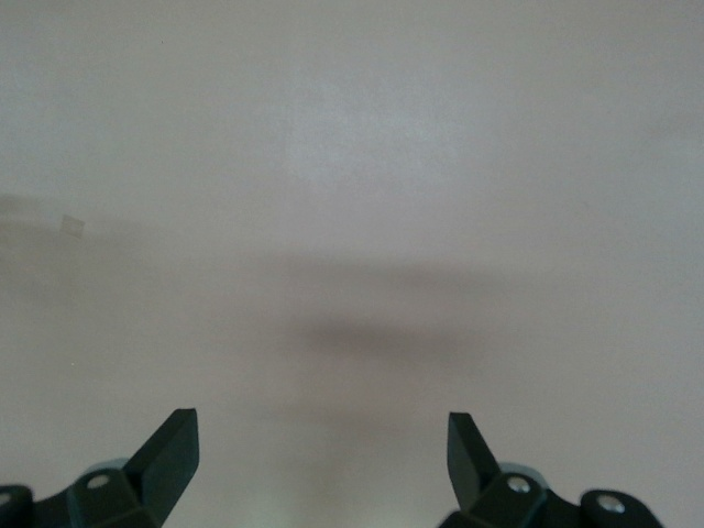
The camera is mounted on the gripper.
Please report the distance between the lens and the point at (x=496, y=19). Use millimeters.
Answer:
495 mm
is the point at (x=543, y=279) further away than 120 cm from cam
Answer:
no
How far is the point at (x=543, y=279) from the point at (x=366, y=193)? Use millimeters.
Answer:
252 mm
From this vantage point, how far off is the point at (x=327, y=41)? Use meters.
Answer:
0.507 m
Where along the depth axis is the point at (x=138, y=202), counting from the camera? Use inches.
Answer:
21.7 in
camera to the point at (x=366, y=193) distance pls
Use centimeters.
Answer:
53.5 cm
